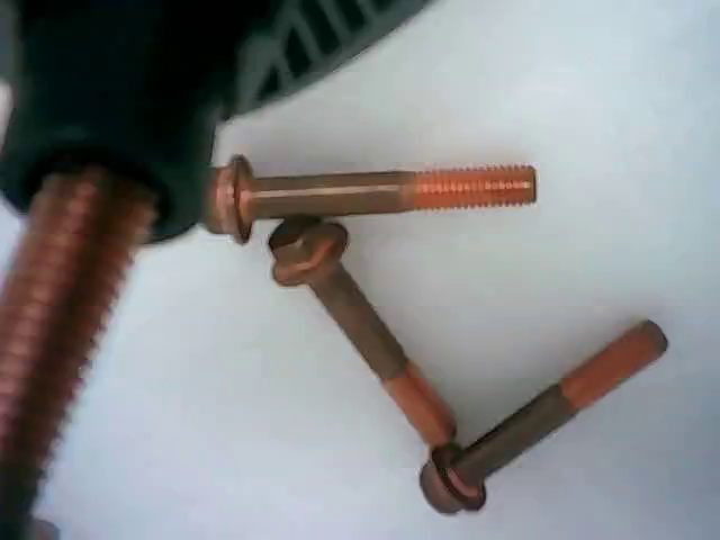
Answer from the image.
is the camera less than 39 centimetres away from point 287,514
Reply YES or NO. YES
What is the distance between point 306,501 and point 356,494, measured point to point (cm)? 2.0 centimetres
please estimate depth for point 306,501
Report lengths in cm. 20.9 centimetres
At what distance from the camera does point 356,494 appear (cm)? 21.1 centimetres
